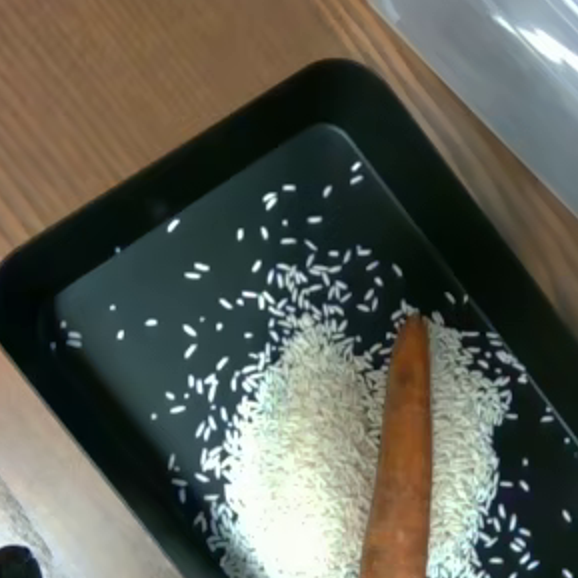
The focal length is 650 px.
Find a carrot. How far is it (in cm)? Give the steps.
Pixel: (397, 537)
Endpoints: (378, 465), (431, 471)
Size in pixels = sqrt((431 - 378)^2 + (471 - 465)^2) = 53 px
Real size: about 2.3 cm
Depth = focal length * real size / size in pixels = 650 * 2.3 / 53 = 28.2 cm
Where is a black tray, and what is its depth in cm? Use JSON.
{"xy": [331, 121], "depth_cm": 30.4}
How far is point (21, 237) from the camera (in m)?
0.27
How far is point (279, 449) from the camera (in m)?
0.28
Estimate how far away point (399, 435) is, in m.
0.28
